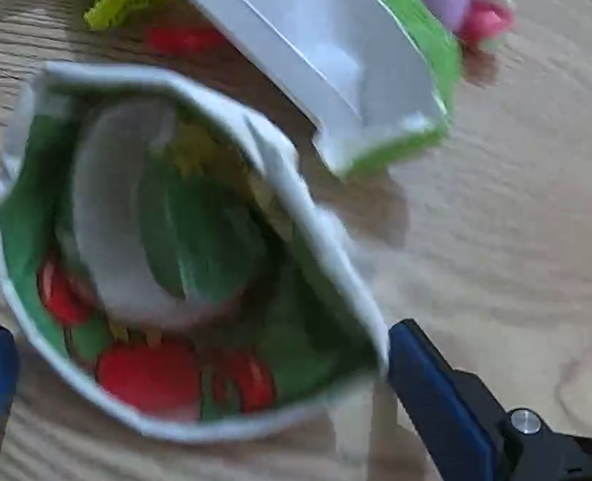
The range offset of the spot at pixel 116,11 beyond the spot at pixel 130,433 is 0.037 meters.
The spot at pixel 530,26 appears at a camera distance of 0.223 meters.
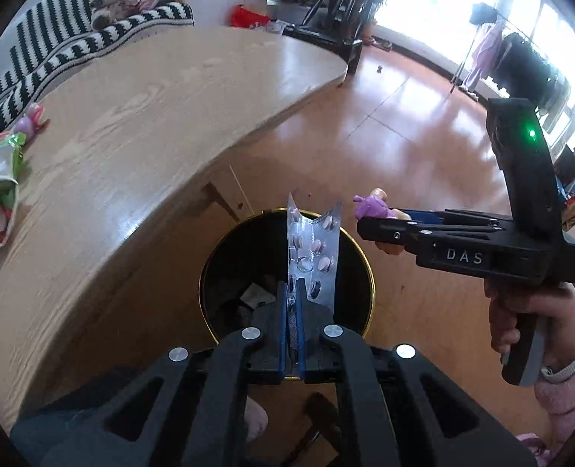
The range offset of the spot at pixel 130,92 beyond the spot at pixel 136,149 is 0.043 meters.
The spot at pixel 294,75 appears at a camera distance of 0.224 meters.
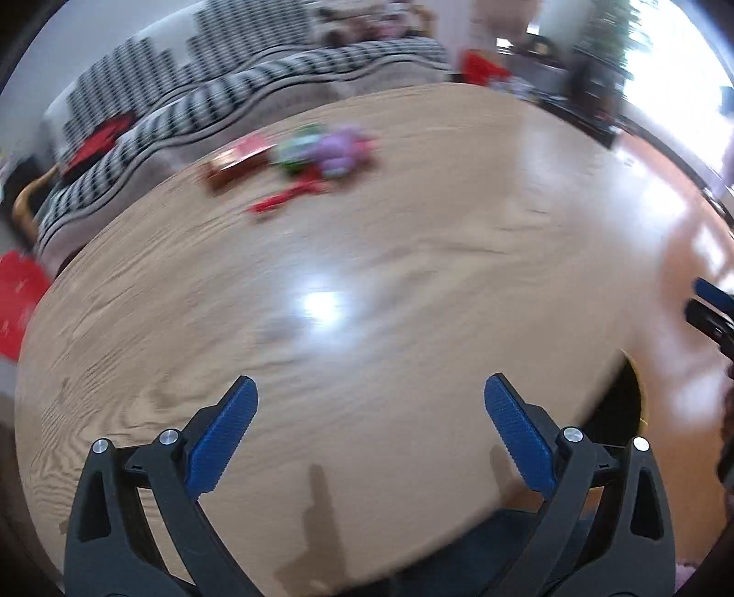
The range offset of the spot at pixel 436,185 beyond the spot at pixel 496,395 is 0.151 meters.
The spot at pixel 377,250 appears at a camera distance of 0.211 meters.
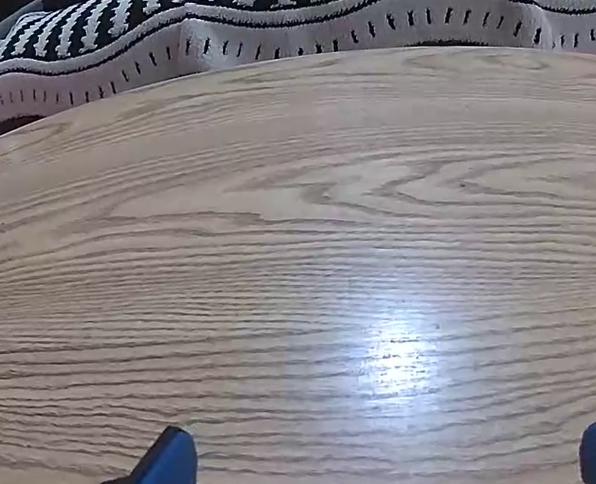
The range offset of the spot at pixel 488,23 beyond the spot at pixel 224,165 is 0.375 meters.
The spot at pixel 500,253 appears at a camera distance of 0.190 meters.
